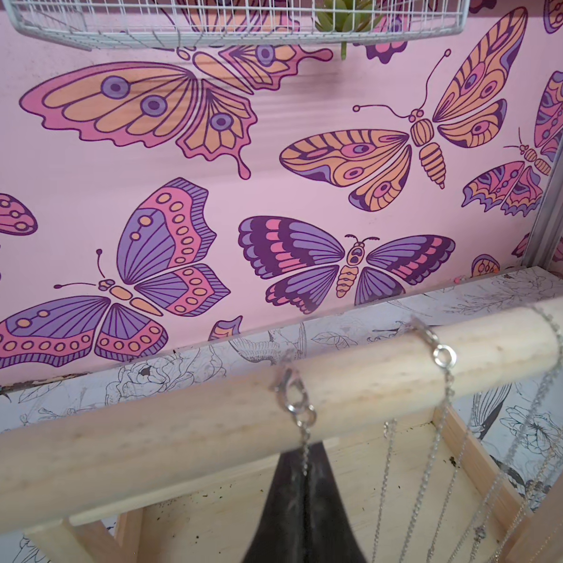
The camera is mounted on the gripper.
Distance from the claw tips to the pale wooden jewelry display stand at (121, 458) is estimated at 5 centimetres.
